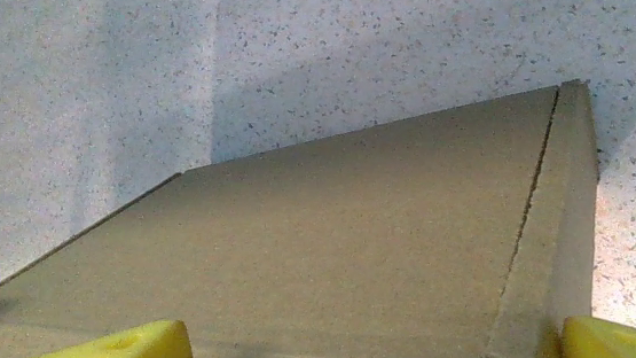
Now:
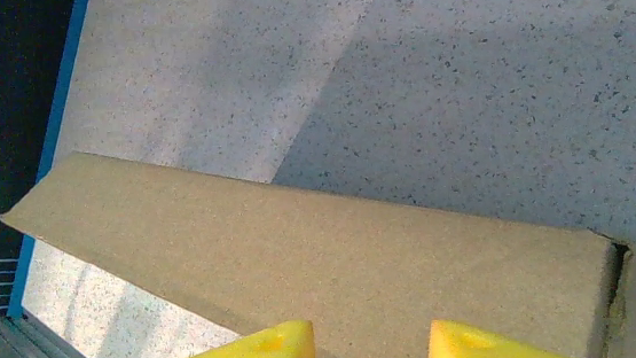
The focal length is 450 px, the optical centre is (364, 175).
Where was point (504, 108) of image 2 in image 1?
out of view
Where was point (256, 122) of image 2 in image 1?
[164, 107]
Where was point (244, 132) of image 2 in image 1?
[158, 123]
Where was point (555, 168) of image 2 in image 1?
[463, 11]
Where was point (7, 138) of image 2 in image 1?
out of view
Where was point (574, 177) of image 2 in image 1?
[485, 11]
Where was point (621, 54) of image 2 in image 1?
out of view
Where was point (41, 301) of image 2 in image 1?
out of view
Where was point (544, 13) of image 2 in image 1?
out of view
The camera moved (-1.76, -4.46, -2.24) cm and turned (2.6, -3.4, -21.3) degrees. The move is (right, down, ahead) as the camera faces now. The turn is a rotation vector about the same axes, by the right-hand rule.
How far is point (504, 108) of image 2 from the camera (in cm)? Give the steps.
Match in image 1: out of view, so can't triangulate
Estimated depth ≈ 27.9 cm
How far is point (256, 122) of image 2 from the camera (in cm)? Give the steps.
Match in image 1: (164, 107)
Lens distortion: small
Without the rotation = (164, 107) rotated by (-2.6, 3.4, 21.3) degrees = (229, 68)
Disparity in y = 68 - 122 = -54 px
Pixels from centre = 68 - 175 = -107 px
Depth = (focal length × move down - pixels from centre × move ahead) / disparity = (450 × (-4.46) - (-107) × (-2.24)) / (-54) = (-2007 - 239.68) / (-54) = -2246.68 / (-54) = 41.6 cm
